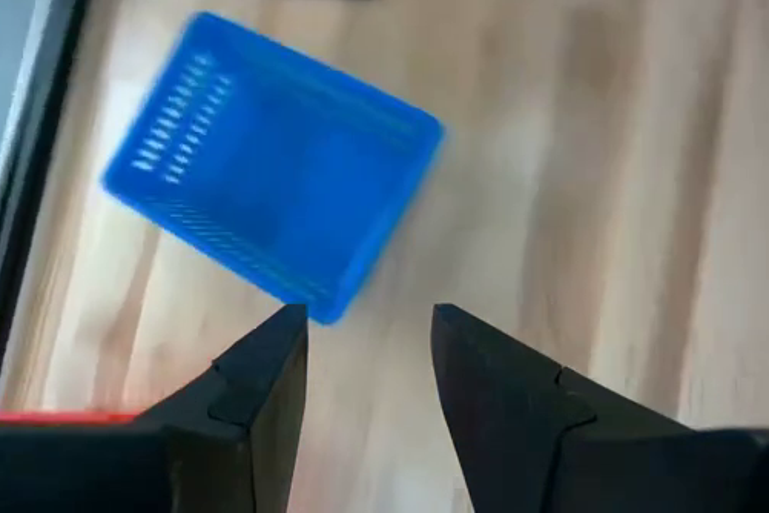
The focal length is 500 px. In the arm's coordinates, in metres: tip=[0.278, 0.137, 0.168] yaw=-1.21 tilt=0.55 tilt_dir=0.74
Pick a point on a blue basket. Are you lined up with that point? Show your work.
Blue basket: at (270, 162)
Going straight down, the gripper lands at: (423, 322)
Gap right in the image ~ -0.092 m
Gap up in the image ~ 0.100 m
Image right, in the arm's axes = (cos(yaw), sin(yaw)) = (cos(-1.21), sin(-1.21)) = (0.353, -0.936)
Image up, in the arm's axes = (-sin(yaw), cos(yaw)) = (0.936, 0.353)
Move = gap right * image right + gap up * image up = -0.092 * (0.353, -0.936) + 0.100 * (0.936, 0.353) = (0.061, 0.121) m
Goal = tip + move = (0.278, 0.137) + (0.061, 0.121) = (0.339, 0.258) m
Length of the move = sqrt(0.061**2 + 0.121**2) = 0.136 m
Lined up (within 0.02 m)? 0.136 >= 0.02, so no
